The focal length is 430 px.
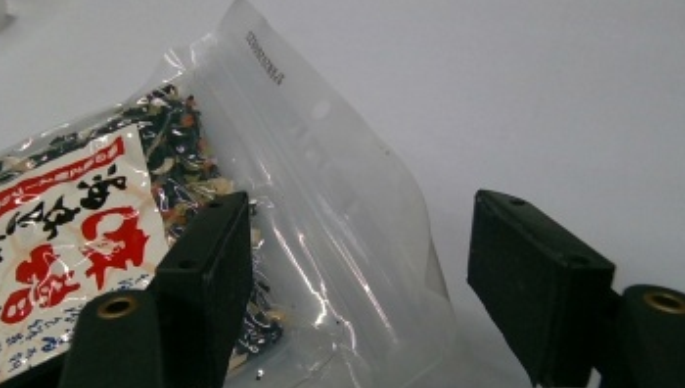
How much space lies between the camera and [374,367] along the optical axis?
0.393 feet

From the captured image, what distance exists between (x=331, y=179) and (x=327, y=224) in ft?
0.06

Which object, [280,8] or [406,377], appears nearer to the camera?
[406,377]

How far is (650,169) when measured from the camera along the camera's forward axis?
139 millimetres

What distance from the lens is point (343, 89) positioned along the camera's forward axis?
0.630 feet

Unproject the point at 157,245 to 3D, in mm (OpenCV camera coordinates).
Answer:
(-59, 17, 133)

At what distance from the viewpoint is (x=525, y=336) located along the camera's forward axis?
79 mm

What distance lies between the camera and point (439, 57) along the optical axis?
192mm

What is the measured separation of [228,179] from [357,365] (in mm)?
78

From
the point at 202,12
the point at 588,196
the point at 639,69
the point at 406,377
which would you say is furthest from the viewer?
the point at 202,12

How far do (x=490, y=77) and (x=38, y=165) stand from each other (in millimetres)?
189

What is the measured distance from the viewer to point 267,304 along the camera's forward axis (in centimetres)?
12.9

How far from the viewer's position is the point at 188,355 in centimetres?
6.9

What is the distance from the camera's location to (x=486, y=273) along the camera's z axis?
9.4cm

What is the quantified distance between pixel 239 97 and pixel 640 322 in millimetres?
160

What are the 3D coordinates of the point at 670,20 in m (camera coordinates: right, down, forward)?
(0.133, -0.070, 0.177)

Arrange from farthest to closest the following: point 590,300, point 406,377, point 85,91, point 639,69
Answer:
point 85,91
point 639,69
point 406,377
point 590,300

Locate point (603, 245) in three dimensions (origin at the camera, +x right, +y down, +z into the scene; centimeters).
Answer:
(7.6, 1.5, 12.7)

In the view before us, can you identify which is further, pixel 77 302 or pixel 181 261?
pixel 77 302

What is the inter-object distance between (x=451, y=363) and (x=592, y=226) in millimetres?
60

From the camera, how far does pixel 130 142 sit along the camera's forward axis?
0.541 feet

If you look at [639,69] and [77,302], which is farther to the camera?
[639,69]

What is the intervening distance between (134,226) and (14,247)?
45mm
